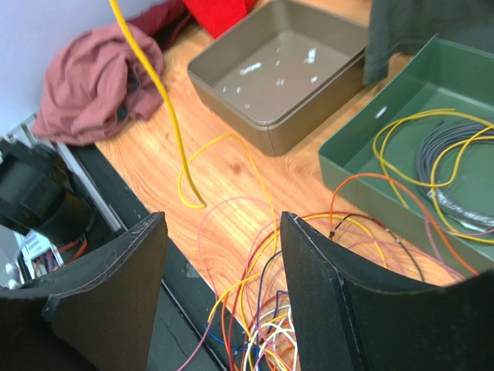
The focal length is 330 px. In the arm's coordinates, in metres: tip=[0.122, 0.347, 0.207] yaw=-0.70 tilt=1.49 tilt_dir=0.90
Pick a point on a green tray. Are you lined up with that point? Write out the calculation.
Green tray: at (457, 78)
Where the gripper would land if it went straight down: (289, 318)
Gap right in the image ≈ 0.210 m
Gap up in the image ≈ 0.227 m
Image right, in the arm's axes = (cos(yaw), sin(yaw)) = (cos(-0.70), sin(-0.70)) = (0.765, -0.644)
Image up, in the arm's axes = (-sin(yaw), cos(yaw)) = (0.644, 0.765)
Move = gap right · image right + gap up · image up = 0.210 · (0.765, -0.644) + 0.227 · (0.644, 0.765) = (0.307, 0.038) m
Goal = tip + move = (0.122, 0.347) + (0.307, 0.038) = (0.429, 0.385) m
Distance to move = √(0.307² + 0.038²) = 0.309 m
Lined up (within 0.02 m)? 0.309 ≥ 0.02, so no
